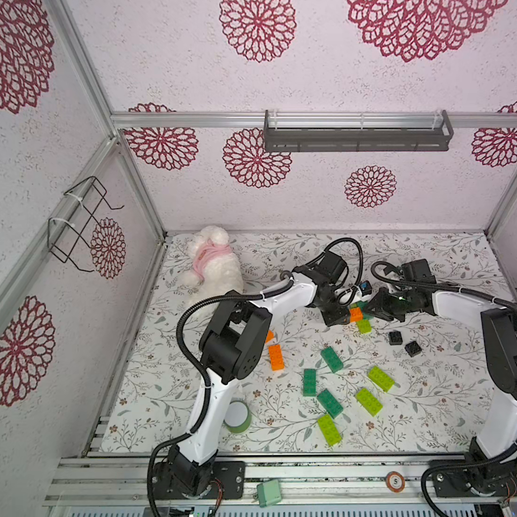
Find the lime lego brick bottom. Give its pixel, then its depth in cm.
(329, 430), 80.8 cm
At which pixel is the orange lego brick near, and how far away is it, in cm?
(277, 363), 91.6 cm
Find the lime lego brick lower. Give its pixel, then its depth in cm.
(370, 402), 84.9 cm
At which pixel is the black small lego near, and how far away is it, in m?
(413, 349), 0.941 m
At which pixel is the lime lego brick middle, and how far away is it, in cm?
(378, 376), 89.3 cm
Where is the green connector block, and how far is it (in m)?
(270, 488), 0.732 m
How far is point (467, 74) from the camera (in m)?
0.876
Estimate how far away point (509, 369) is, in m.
0.515
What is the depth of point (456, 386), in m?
0.892
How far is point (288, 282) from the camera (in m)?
0.687
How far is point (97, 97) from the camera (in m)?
0.877
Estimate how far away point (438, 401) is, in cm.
86.9
